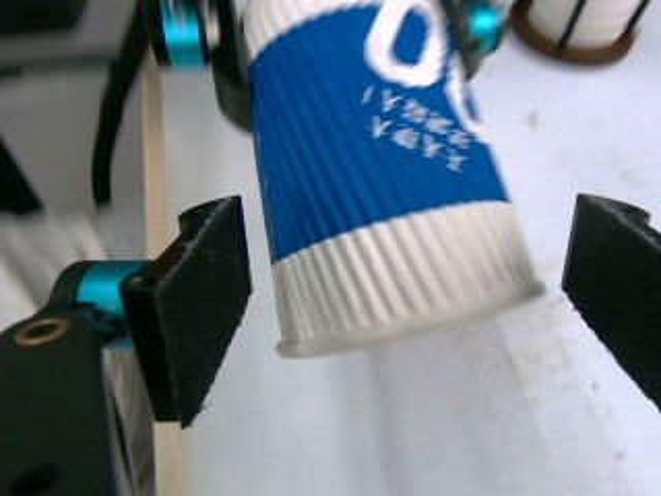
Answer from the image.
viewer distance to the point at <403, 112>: 112 mm
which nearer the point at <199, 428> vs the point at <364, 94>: the point at <364, 94>
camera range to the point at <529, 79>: 338 mm
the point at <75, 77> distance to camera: 1268 mm
